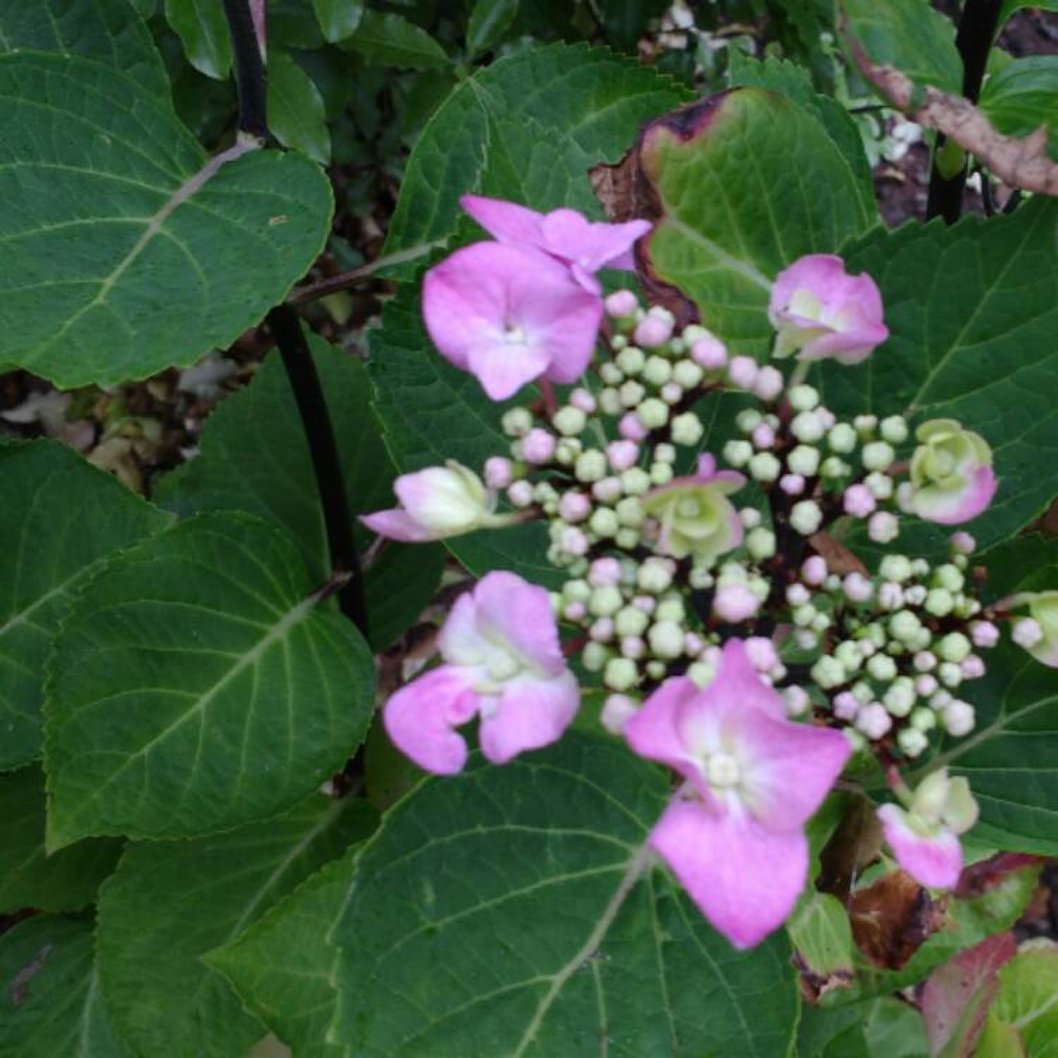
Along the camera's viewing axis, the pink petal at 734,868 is 25.9 cm out.
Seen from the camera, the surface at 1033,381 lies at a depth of 33.5 cm.
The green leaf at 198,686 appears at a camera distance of 40.4 cm.
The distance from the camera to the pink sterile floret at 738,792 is 26.4 cm.
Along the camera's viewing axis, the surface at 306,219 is 35.0 cm out.
